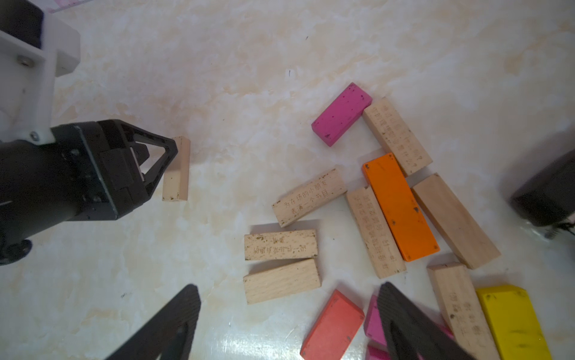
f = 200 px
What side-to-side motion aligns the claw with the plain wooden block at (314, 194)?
2.8 centimeters to the right
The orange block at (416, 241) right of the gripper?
Yes
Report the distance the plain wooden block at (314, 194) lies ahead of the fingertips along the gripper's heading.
11.4 centimeters
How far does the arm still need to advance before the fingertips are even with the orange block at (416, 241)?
7.3 centimeters
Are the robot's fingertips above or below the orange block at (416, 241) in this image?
Below
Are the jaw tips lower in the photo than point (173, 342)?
No
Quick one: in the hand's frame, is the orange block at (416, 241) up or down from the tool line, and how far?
3.5 centimeters down
